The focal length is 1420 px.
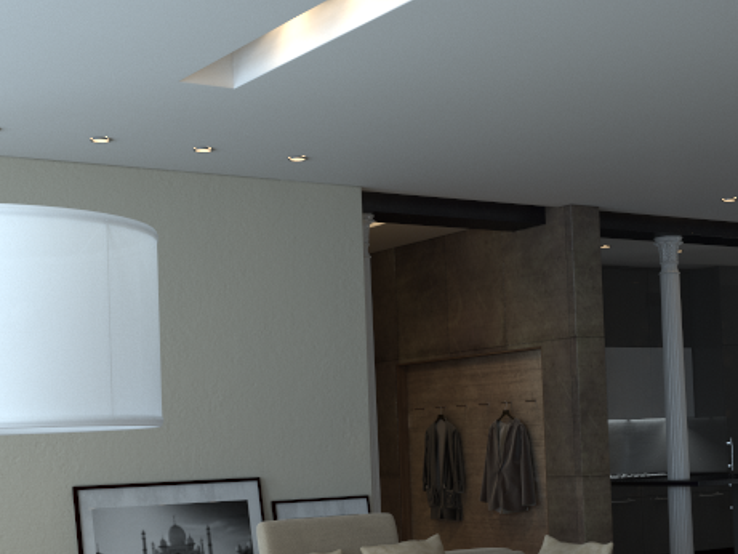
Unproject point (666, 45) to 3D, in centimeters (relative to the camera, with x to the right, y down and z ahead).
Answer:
(130, -100, 622)

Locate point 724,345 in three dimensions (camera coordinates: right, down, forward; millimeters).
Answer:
(3590, 684, 14169)

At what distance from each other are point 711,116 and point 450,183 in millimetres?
2184

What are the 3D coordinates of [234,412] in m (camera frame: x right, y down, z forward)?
(-0.82, 0.83, 8.67)

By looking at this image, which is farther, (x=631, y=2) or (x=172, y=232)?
(x=172, y=232)

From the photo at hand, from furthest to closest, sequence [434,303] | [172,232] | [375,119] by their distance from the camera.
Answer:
[434,303]
[172,232]
[375,119]

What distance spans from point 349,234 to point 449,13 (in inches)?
145

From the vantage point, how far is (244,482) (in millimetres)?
8626

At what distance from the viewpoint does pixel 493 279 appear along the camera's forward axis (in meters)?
11.0

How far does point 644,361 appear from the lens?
14.1m

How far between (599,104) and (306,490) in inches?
124

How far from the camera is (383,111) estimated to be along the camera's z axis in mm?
7296

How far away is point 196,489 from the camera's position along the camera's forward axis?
845cm

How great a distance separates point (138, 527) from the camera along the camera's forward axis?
26.9 ft

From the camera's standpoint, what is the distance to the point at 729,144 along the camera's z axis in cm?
836

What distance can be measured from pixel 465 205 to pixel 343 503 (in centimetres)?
243

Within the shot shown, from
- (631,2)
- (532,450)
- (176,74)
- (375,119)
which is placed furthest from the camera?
(532,450)

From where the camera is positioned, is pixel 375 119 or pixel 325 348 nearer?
pixel 375 119

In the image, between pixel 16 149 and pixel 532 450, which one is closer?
pixel 16 149

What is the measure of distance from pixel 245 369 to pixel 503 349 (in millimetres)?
2806

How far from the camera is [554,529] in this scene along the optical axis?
10.3 m

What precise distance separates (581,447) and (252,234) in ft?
9.68

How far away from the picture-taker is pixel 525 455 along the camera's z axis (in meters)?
10.7
